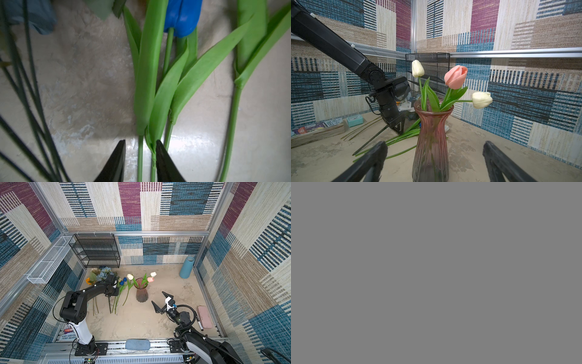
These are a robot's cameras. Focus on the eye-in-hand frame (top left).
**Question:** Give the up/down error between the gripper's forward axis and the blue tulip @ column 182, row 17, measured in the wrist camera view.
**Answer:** up: 9.8cm

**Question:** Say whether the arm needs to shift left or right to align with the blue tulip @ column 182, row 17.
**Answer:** right

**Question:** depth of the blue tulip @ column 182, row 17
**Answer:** 7.4cm

